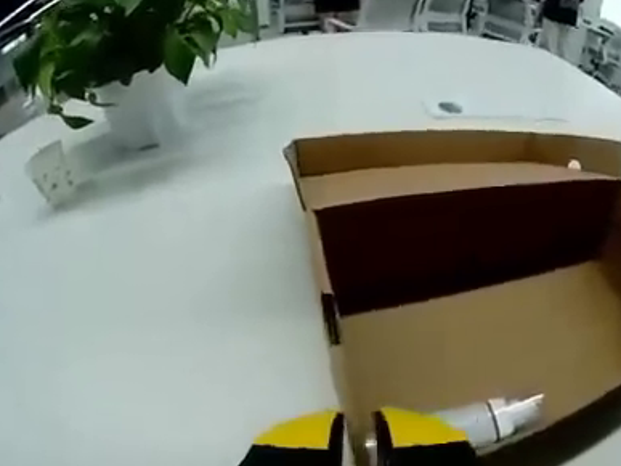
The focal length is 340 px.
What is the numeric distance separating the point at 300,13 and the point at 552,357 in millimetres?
3115

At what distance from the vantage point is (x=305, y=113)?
495 mm

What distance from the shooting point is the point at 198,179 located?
401mm

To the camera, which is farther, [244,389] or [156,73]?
[156,73]

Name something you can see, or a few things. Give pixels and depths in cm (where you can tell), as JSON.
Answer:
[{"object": "white adapter", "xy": [50, 172]}, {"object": "round white table", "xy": [125, 344], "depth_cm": 25.1}, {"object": "white tube", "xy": [495, 416], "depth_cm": 15.5}, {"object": "potted plant", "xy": [133, 23], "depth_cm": 31.0}, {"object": "brown cardboard shoe box", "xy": [478, 328], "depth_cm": 22.6}]

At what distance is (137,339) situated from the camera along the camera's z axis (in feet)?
0.831

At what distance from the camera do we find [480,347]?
21.4 centimetres

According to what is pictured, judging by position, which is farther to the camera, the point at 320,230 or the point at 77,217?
the point at 77,217

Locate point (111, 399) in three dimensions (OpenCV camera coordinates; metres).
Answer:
(-0.168, 0.127, 0.217)

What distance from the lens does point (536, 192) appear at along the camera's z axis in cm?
21.1

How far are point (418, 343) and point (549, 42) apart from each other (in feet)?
12.176

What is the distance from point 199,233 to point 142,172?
186 mm

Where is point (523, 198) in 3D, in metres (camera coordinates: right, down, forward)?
(0.155, -0.028, 0.213)

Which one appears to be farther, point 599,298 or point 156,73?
point 156,73

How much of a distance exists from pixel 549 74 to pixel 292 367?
933mm

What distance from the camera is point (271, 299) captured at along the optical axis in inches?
10.59

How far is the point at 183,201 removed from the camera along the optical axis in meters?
0.373

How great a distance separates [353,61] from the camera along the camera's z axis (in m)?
0.668
